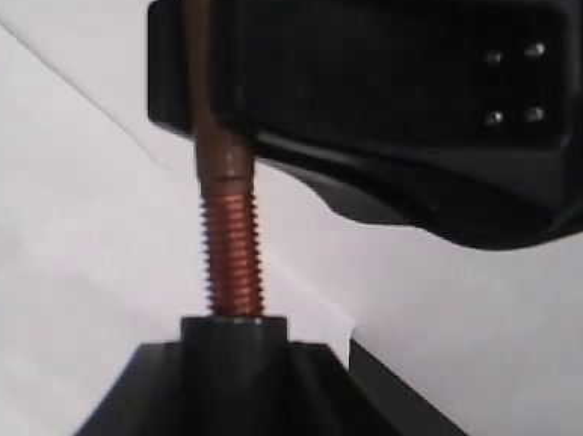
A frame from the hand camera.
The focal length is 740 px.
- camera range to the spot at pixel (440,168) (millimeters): 138
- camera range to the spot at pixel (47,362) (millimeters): 504
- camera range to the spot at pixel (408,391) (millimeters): 806
